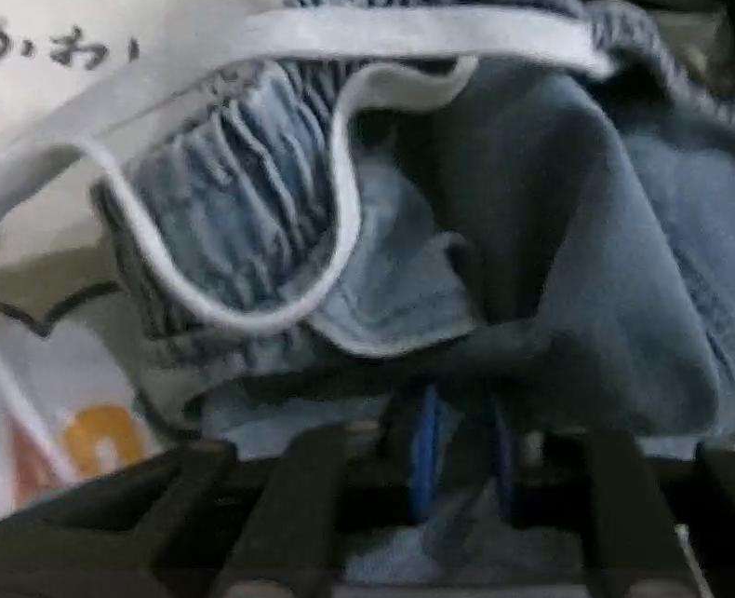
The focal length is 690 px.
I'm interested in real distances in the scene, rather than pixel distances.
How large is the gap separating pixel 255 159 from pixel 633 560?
10.5 cm

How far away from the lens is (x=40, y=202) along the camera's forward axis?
183mm

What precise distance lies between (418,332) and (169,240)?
0.182 feet

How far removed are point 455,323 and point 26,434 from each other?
11.1cm

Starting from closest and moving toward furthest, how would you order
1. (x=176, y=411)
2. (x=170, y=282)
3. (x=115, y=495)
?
1. (x=115, y=495)
2. (x=170, y=282)
3. (x=176, y=411)

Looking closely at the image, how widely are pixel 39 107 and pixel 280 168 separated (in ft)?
0.349

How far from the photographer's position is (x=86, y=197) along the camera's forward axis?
0.622 ft

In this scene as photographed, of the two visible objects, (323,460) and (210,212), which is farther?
(210,212)

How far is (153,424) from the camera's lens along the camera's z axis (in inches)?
6.92

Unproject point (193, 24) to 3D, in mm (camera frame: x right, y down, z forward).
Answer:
(-66, -97, 230)

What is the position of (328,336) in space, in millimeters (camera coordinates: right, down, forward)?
(-8, 8, 141)

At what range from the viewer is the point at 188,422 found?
172 millimetres

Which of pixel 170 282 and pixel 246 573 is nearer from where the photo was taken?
pixel 246 573

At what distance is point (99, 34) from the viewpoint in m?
0.210

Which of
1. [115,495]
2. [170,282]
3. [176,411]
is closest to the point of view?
[115,495]

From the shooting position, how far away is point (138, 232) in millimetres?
134

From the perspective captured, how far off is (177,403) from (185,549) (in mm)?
93

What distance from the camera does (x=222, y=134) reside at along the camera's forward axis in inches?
5.33

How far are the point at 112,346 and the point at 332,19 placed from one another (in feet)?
0.339

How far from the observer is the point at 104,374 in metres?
0.174

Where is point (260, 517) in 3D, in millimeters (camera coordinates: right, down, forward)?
(-13, 26, 78)

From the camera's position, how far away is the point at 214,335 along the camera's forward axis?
14.1cm

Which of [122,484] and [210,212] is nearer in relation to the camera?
[122,484]
